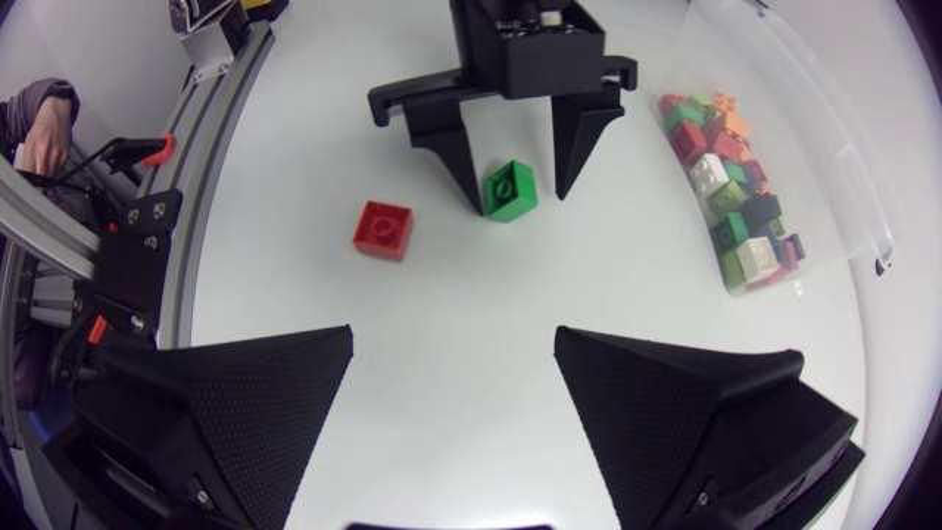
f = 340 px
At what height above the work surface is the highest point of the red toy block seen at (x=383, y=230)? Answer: 2.3 centimeters
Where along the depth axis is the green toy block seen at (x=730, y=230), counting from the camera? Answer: 22.0 centimeters
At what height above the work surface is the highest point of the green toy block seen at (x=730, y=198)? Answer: 5.5 centimeters
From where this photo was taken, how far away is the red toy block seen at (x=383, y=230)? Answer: 22.7 centimeters
